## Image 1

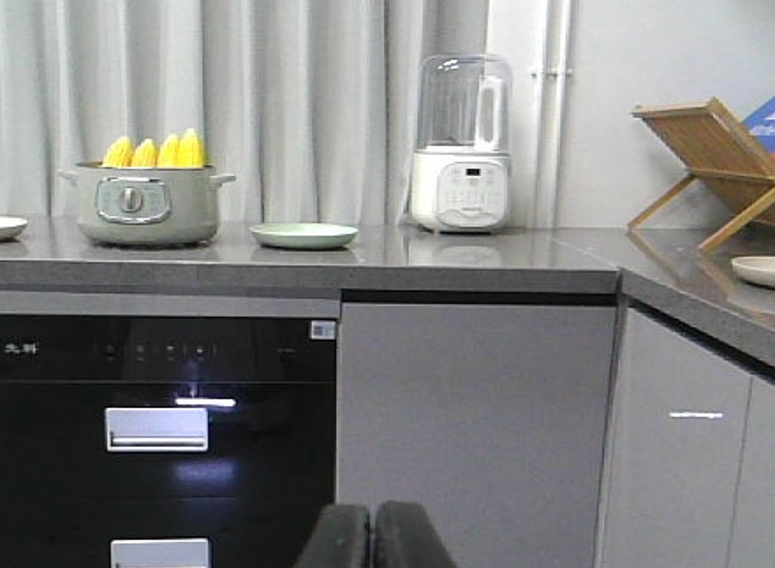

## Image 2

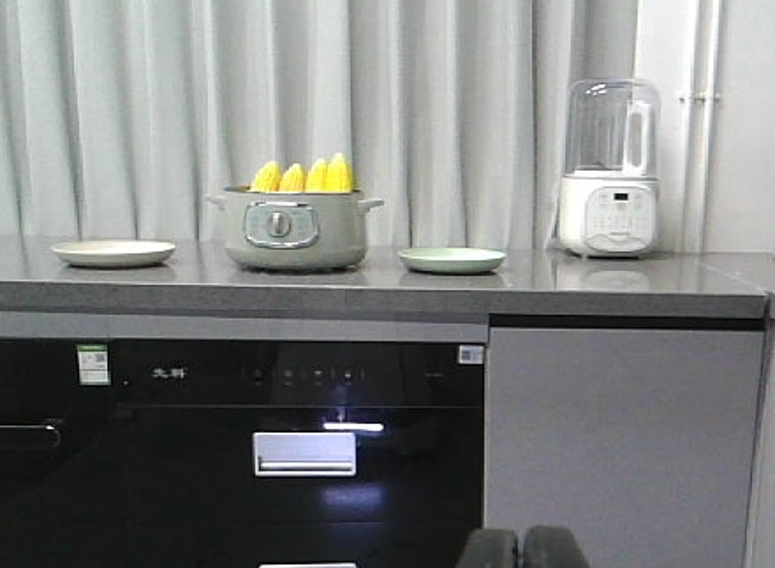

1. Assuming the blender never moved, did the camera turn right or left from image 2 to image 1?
right
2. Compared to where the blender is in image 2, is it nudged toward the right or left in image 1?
left
